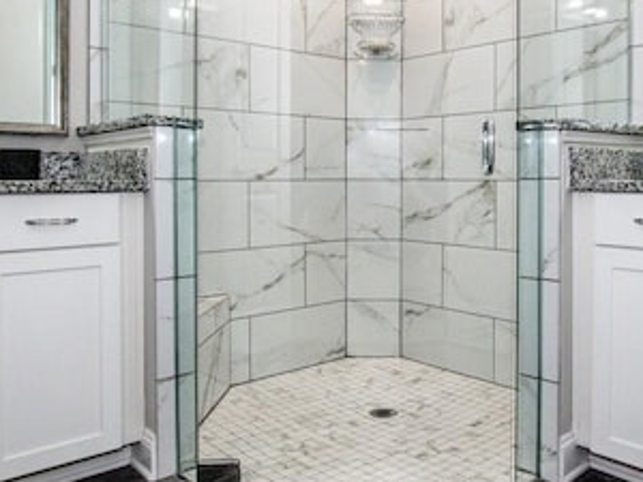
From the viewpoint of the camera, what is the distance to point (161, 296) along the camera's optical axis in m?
2.05

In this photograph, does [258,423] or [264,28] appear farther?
[264,28]

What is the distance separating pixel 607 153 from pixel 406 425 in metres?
1.17

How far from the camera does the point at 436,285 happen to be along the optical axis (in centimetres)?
310

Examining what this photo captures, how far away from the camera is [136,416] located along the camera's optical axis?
2129 mm

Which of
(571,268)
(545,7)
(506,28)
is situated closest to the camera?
(571,268)

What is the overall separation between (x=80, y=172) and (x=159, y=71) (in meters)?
0.44

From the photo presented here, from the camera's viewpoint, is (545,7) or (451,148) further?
(451,148)

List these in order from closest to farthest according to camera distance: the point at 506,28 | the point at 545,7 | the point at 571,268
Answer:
1. the point at 571,268
2. the point at 545,7
3. the point at 506,28

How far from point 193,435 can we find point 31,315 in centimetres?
58

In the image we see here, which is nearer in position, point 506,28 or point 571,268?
point 571,268

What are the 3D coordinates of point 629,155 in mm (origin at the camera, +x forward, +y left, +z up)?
(2082, -999, 278)

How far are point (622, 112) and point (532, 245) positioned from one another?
0.73 meters

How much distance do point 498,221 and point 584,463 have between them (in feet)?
3.73

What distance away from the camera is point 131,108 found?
97.1 inches

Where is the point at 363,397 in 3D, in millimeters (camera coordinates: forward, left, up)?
(2752, -178, -613)

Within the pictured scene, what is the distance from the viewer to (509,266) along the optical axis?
9.27 ft

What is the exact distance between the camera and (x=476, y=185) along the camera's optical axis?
2.93 metres

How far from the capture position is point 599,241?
6.15ft

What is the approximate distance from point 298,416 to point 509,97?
5.12 feet

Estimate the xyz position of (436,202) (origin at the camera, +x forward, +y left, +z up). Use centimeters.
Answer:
(308, -54, 18)

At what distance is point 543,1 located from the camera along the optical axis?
2327mm

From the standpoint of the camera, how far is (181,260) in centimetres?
207
